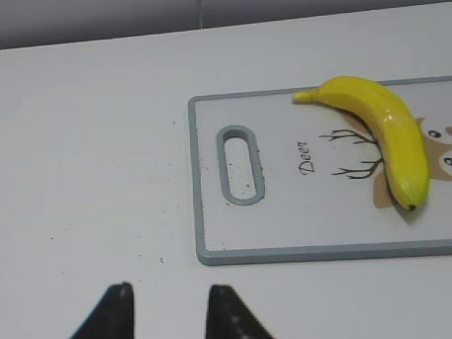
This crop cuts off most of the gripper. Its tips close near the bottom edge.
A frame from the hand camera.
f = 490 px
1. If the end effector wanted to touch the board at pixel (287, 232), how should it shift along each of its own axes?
0.104 m right, 0.105 m down and 0.272 m forward.
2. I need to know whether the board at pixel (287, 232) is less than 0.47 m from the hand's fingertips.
Yep.
